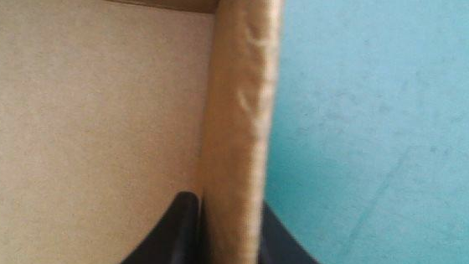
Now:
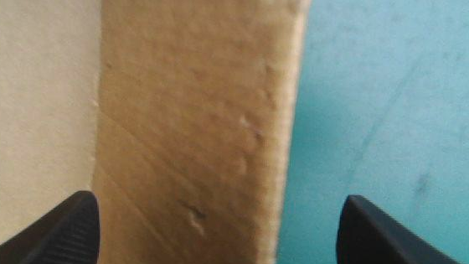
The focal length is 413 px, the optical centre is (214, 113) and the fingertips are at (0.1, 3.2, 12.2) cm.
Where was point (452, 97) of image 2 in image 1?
[439, 193]
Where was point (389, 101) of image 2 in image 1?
[376, 193]
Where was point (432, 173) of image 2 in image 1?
out of view
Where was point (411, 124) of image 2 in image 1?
[398, 218]
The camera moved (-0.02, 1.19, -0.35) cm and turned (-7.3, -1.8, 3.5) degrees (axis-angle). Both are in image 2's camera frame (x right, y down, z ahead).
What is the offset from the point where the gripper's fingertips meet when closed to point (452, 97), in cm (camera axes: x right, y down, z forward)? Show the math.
Match in image 1: (439, 193)
Lens distortion: small
Corrected for the turn = (439, 193) rotated by (7.3, 1.8, -3.5) degrees = (456, 126)
Parallax in y = 126 - 97 = 29 px
Pixels from centre = 126 - 113 = 13 px
Depth = (focal length · move down - pixels from centre · move ahead) / parallax = (413 · 1.19 - 13 · (-0.35)) / 29 = (491.47 - (-4.55)) / 29 = 496.02 / 29 = 17.1 cm
Right of the camera = (x - centre x) · depth / focal length = (452 - 214) · 17.1 / 413 = 9.9 cm
Down from the camera = (y - centre y) · depth / focal length = (97 - 113) · 17.1 / 413 = -0.7 cm
From the fingertips = (right, down, depth) - fingertips = (9.9, -0.7, 17.1) - (0.1, 3.2, 12.2) = (9.8, -3.9, 4.9) cm
Would the fingertips close on that exact spot? no
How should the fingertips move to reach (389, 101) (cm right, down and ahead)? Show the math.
Match in image 1: (376, 193)
Lens distortion: small
Corrected for the turn = (376, 193) rotated by (7.3, 1.8, -3.5) degrees = (392, 130)
Parallax in y = 130 - 101 = 29 px
Pixels from centre = 130 - 113 = 17 px
Depth = (focal length · move down - pixels from centre · move ahead) / parallax = (413 · 1.19 - 17 · (-0.35)) / 29 = (491.47 - (-5.95)) / 29 = 497.42 / 29 = 17.2 cm
Right of the camera = (x - centre x) · depth / focal length = (389 - 214) · 17.2 / 413 = 7.3 cm
Down from the camera = (y - centre y) · depth / focal length = (101 - 113) · 17.2 / 413 = -0.5 cm
From the fingertips = (right, down, depth) - fingertips = (7.3, -0.5, 17.2) - (0.1, 3.2, 12.2) = (7.2, -3.7, 5.0) cm
Would the fingertips close on that exact spot? no
